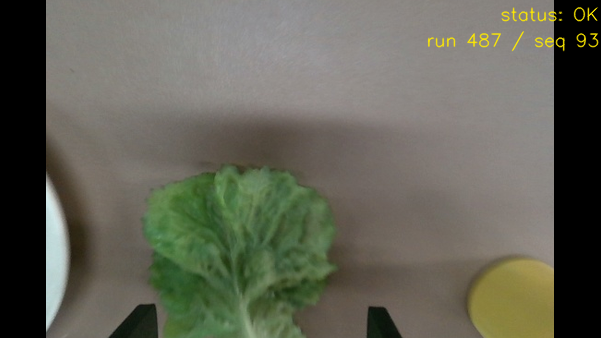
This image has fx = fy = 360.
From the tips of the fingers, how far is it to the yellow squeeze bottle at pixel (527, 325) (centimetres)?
14.3 cm
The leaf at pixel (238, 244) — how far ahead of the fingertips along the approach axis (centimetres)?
5.2 cm
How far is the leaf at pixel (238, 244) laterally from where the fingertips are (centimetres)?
left by 1.9 cm
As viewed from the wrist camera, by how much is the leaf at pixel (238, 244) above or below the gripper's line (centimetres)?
up by 1.9 cm
